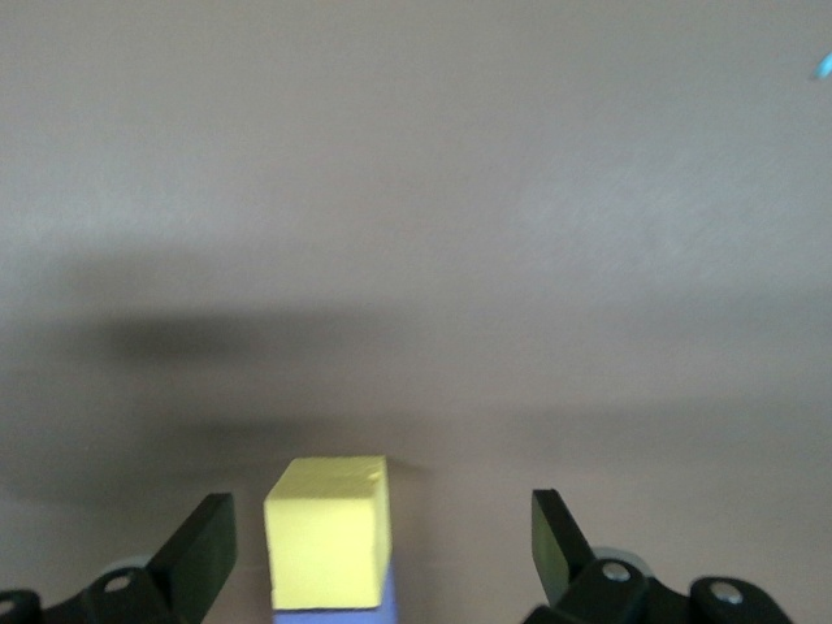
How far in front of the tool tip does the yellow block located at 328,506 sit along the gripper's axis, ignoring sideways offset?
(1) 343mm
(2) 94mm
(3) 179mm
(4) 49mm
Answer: 2
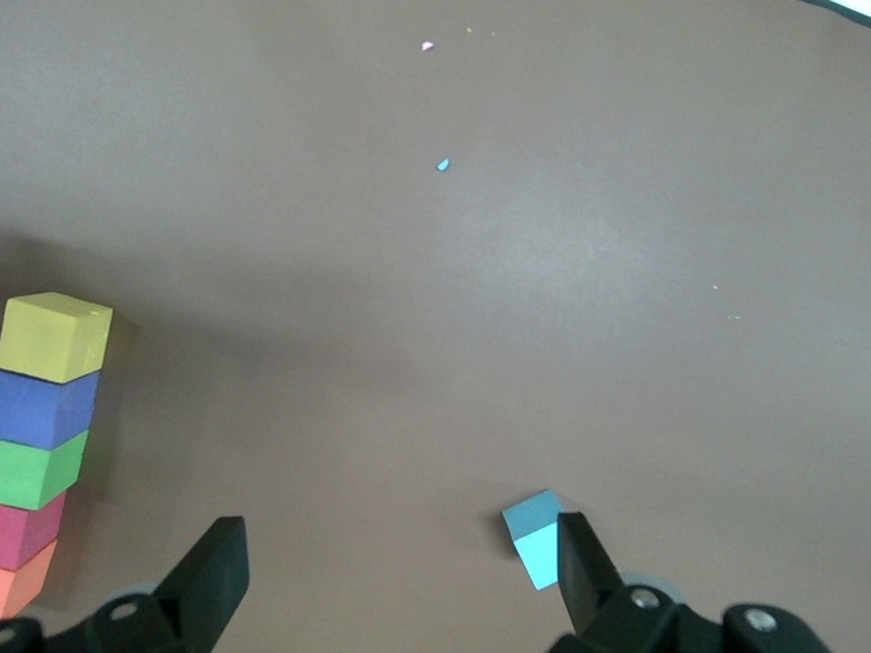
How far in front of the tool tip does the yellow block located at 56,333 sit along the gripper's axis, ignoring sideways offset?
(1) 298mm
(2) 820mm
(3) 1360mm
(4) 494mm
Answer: 1
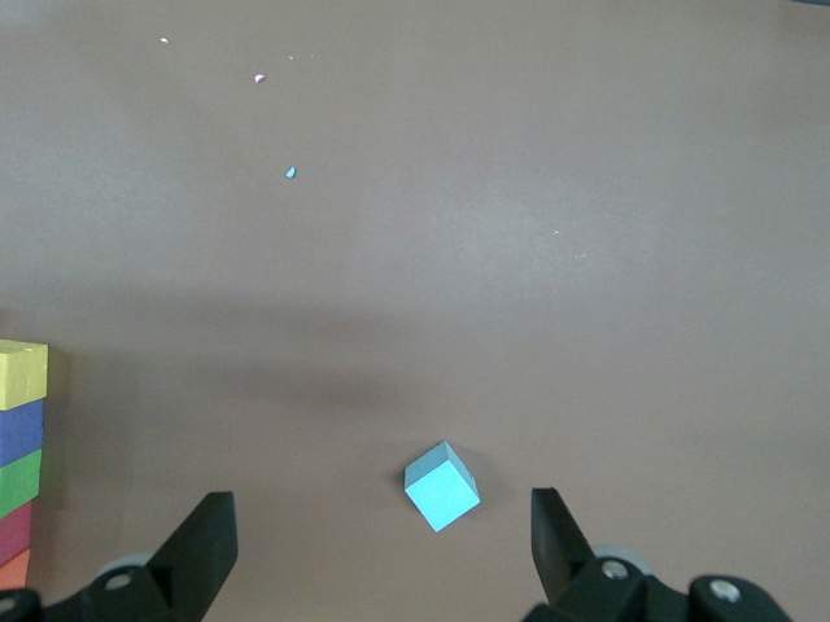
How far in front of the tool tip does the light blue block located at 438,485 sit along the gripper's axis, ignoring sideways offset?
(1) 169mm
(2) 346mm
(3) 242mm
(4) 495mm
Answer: 2
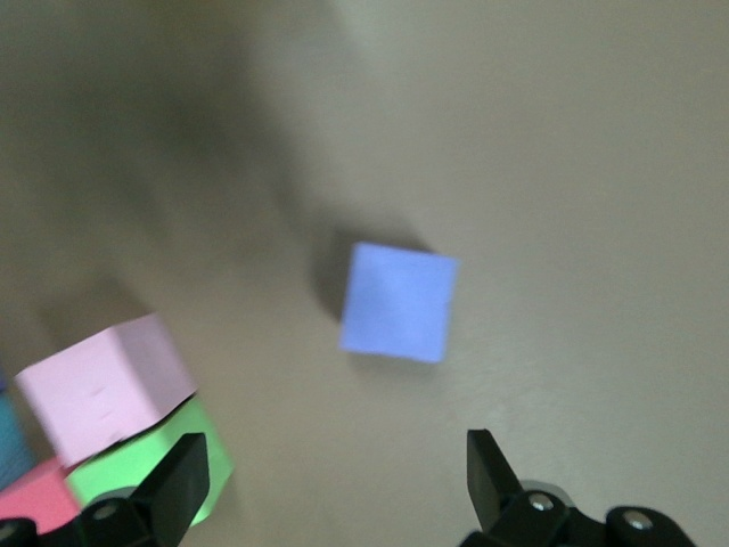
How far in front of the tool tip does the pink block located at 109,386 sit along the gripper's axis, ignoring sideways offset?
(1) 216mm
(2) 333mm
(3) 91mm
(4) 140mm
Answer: 3
